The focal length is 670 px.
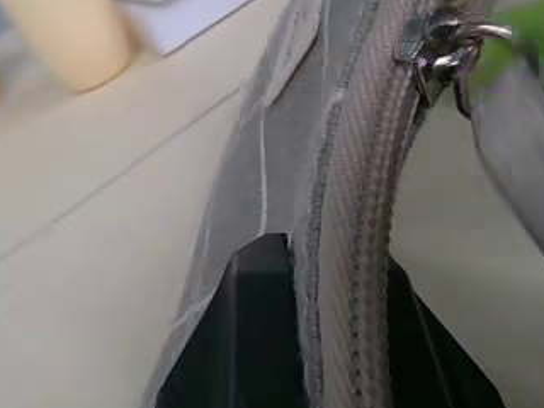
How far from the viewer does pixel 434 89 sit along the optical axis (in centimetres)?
7.3

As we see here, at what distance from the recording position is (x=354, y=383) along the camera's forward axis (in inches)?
2.44

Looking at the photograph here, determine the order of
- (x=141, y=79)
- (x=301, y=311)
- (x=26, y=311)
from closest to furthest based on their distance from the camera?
(x=301, y=311) < (x=26, y=311) < (x=141, y=79)

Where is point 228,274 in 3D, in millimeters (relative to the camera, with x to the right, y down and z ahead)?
(-5, 8, 74)

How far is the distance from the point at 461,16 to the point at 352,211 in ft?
0.08

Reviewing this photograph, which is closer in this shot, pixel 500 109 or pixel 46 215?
pixel 500 109

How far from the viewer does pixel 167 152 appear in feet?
0.96

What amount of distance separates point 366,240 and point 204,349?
0.77 inches

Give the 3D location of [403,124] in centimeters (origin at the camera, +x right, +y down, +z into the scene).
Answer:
(1.4, -0.8, 7.1)

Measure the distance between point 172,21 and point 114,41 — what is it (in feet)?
0.13

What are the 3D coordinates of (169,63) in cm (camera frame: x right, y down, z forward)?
(-5.8, -7.9, 37.8)

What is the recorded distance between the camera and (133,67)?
397 mm

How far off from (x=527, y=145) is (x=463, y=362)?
0.89 inches

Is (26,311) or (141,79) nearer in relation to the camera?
(26,311)

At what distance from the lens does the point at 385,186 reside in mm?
69

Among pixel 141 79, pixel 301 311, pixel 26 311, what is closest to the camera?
pixel 301 311

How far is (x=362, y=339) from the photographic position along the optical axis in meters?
0.06

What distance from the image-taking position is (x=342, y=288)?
2.58 inches

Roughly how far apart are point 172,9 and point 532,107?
1.092 ft

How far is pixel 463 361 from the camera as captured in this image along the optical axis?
0.07m

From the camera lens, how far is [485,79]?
70mm
